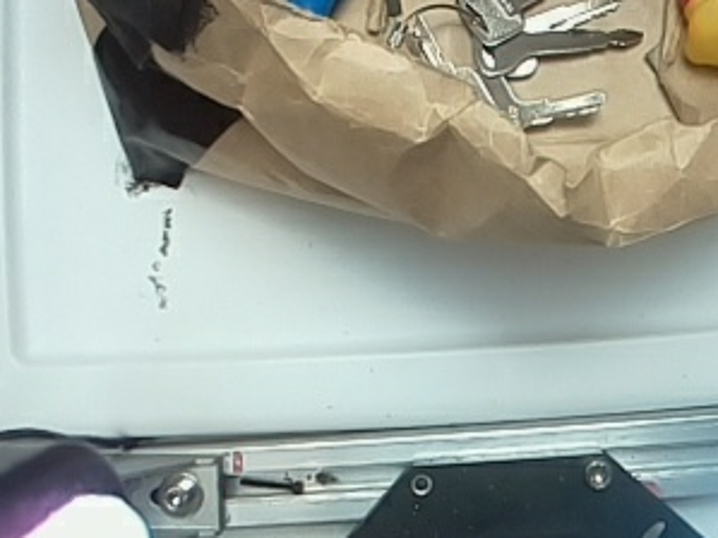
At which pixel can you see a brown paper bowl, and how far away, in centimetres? (404, 138), 17.9 cm
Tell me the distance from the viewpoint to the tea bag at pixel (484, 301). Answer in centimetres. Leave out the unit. not found
